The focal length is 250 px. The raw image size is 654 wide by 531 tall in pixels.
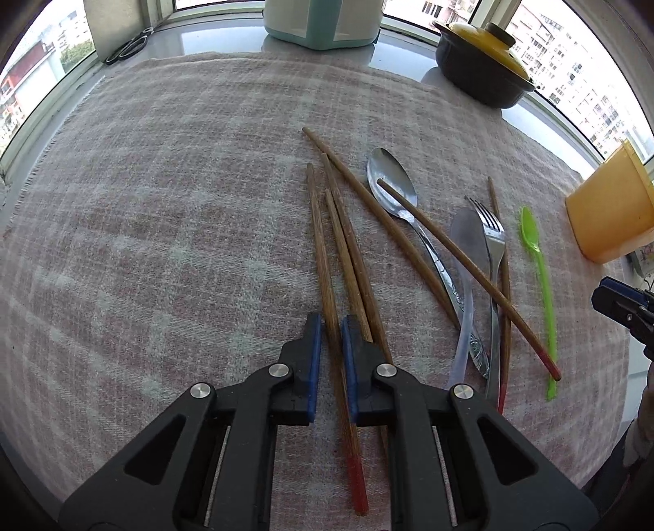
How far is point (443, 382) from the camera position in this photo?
0.406 feet

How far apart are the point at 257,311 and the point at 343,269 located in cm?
5.1

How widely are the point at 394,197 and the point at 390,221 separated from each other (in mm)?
17

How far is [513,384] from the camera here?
127 mm

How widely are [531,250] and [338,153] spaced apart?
18.6 cm

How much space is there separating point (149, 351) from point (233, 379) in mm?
51

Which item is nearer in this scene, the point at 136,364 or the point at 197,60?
the point at 136,364

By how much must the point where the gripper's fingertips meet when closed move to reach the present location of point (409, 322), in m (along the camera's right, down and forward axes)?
(0.047, 0.002, 0.004)

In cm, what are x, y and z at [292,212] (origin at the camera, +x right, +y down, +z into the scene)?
(-2.1, -2.7, 14.7)

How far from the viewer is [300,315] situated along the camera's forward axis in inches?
5.02

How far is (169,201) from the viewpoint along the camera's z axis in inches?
5.42

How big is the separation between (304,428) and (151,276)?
0.388 ft

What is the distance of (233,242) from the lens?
13.5 centimetres

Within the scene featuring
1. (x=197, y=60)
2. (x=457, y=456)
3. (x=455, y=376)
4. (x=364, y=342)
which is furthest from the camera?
(x=197, y=60)

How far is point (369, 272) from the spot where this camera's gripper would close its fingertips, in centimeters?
3.7

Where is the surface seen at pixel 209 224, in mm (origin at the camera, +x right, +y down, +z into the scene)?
(-70, -20, 137)

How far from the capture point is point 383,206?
0.155 metres

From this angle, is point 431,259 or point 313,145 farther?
point 313,145

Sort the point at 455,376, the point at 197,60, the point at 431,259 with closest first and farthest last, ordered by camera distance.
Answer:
the point at 455,376
the point at 431,259
the point at 197,60

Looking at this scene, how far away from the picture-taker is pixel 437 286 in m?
0.141

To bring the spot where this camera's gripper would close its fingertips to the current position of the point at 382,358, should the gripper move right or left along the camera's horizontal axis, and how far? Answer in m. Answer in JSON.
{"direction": "right", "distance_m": 0.020}

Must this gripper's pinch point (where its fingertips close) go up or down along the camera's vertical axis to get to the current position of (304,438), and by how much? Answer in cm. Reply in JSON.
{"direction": "down", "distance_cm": 5.7}

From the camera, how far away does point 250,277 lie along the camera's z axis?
130 mm

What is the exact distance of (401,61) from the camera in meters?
0.263

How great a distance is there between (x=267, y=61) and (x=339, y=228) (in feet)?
0.738

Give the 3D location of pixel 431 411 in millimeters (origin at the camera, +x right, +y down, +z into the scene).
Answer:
(31, 47, 61)
